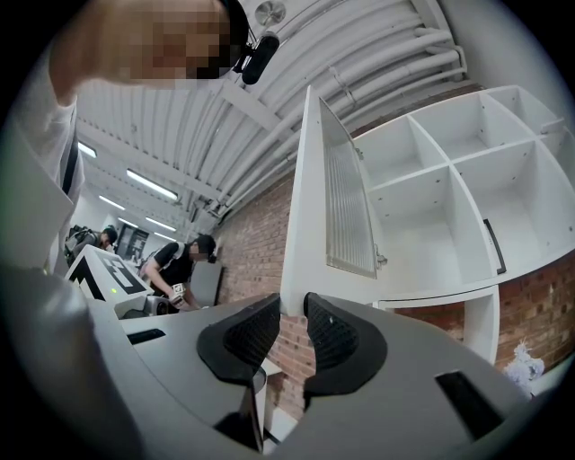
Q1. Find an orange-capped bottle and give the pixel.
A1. Can't see any orange-capped bottle.

Q2. Range to the spot at pixel [214, 145] in feet? No need to be exact.
A2. 5

Q3. Check whether the distance from the camera to the spot at pixel [269, 327] is below 0.14ft. (Y/N)
A3. N.

Q4. Given the cabinet door located at [310, 225] and the spot at pixel [387, 221], return the one farther from the camera.
A4. spot at pixel [387, 221]

